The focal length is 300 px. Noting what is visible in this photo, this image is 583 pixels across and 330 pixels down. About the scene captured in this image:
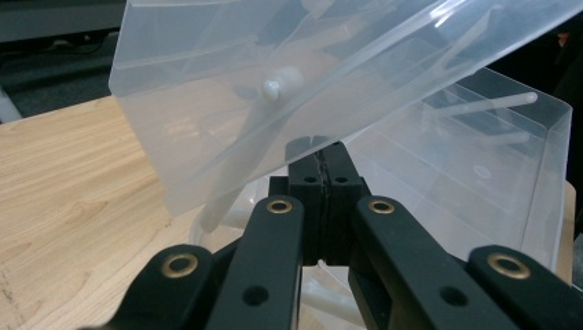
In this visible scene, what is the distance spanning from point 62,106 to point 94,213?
4.651 feet

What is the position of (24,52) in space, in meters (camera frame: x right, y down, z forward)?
(-1.452, -0.610, 1.609)

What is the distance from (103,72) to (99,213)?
5.500 feet

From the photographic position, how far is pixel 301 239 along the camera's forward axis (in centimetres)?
6.7

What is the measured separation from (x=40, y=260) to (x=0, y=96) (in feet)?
4.934

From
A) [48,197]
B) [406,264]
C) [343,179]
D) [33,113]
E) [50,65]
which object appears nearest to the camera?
[406,264]

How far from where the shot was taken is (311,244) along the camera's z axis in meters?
0.090

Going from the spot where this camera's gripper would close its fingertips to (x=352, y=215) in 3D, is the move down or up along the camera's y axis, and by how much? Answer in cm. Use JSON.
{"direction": "down", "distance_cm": 1.8}

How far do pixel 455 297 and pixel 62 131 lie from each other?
442mm

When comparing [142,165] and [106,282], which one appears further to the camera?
[142,165]

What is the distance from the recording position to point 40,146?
338 mm

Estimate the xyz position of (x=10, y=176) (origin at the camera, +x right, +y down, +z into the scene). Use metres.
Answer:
(-0.287, 0.012, 0.303)

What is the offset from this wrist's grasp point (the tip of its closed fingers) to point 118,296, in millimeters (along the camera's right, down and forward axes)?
(-145, 111, 133)

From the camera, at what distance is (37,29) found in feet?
4.329

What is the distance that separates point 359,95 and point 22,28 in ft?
5.800

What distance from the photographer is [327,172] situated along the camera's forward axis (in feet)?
0.310

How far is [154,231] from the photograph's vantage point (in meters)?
0.288

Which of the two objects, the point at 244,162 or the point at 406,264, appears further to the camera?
the point at 244,162

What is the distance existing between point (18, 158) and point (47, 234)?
0.378ft

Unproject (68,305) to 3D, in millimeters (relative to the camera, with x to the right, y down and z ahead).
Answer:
(-174, 109, 230)

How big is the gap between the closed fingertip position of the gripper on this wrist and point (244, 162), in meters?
0.034

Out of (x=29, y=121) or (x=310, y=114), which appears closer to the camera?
(x=310, y=114)

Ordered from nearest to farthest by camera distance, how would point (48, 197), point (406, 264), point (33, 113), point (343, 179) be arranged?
point (406, 264)
point (343, 179)
point (48, 197)
point (33, 113)

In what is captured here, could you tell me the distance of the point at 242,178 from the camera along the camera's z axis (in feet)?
0.437

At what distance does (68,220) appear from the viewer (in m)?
0.280

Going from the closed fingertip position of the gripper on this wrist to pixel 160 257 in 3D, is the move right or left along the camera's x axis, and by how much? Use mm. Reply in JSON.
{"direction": "left", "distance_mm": 32}

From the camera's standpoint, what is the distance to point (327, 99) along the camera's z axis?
9.8 cm
